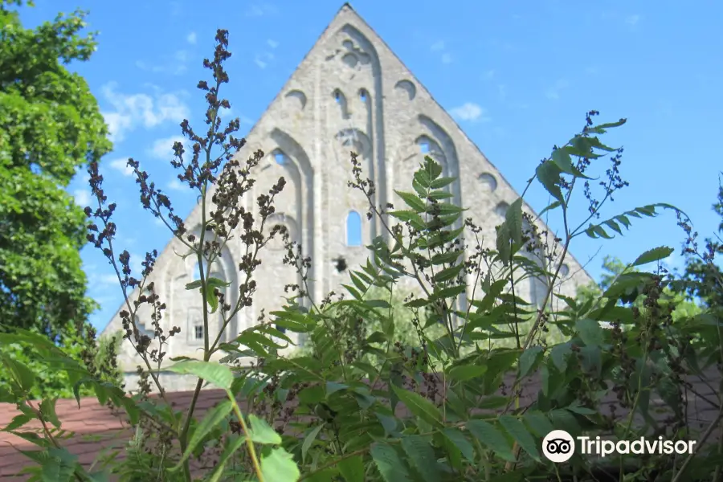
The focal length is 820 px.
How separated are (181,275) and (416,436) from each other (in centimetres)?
1857

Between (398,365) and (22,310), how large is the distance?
1391 cm

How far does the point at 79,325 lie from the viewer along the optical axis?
7.23 ft

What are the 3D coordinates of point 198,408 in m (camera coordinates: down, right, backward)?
(0.91, -0.88, -4.43)

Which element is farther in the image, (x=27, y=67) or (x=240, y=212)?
(x=27, y=67)

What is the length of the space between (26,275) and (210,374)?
14432 millimetres

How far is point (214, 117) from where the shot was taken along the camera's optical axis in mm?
1856

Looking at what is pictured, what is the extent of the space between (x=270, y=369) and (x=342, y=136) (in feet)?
63.4

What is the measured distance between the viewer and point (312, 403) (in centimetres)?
197

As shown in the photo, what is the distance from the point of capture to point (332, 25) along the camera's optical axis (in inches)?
832

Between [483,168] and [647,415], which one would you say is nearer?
[647,415]

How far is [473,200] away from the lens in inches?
758

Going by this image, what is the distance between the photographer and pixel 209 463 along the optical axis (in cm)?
261

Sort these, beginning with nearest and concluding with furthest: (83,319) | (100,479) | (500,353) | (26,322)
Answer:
(100,479), (500,353), (83,319), (26,322)

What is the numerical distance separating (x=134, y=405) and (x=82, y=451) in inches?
95.8

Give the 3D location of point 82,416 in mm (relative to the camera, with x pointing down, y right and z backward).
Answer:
(1050, -1670, -4879)

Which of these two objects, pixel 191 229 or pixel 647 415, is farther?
pixel 191 229

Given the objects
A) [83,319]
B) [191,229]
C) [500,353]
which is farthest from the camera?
[191,229]

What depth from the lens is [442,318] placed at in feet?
6.58

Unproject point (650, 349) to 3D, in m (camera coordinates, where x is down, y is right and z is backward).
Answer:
(0.22, 0.60, -1.69)

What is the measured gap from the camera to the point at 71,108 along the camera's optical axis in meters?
15.5

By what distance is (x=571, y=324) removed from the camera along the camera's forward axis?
1.98 metres

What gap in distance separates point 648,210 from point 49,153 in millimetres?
14674
